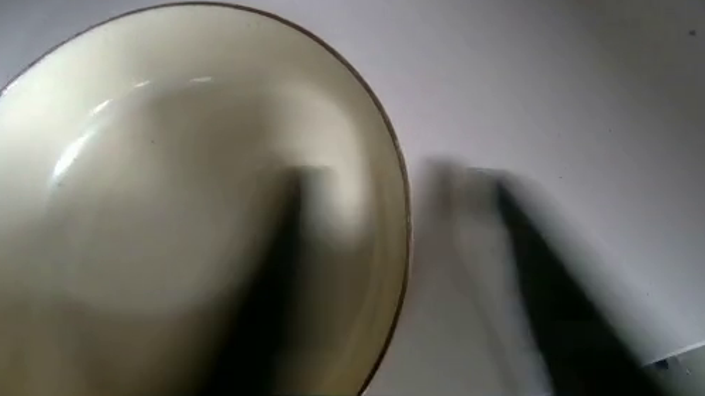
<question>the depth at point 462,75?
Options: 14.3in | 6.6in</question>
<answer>6.6in</answer>
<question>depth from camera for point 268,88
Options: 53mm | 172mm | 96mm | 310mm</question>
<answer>172mm</answer>
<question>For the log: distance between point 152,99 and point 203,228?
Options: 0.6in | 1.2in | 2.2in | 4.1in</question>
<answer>2.2in</answer>
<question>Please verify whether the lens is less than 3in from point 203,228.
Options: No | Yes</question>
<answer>No</answer>
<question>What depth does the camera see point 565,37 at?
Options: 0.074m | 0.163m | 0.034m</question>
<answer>0.163m</answer>
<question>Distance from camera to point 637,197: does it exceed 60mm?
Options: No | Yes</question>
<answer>Yes</answer>
